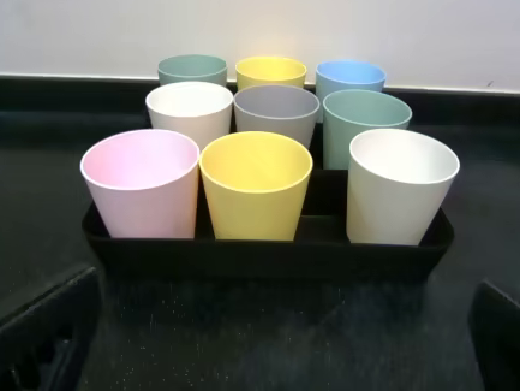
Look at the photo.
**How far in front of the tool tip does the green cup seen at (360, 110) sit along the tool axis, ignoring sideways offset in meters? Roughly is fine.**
about 0.29 m

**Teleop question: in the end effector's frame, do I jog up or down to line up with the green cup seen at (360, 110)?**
down

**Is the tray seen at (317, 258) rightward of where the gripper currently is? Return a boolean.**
true

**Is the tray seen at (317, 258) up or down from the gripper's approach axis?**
down

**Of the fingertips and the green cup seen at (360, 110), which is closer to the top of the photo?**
the green cup seen at (360, 110)

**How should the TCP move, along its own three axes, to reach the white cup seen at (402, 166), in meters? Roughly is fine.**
right 0.09 m, down 0.05 m, forward 0.20 m

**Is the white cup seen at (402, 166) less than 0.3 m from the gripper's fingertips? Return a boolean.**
true

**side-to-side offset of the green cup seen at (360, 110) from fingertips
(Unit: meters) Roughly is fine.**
right 0.07 m

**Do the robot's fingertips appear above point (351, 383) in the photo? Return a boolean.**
true

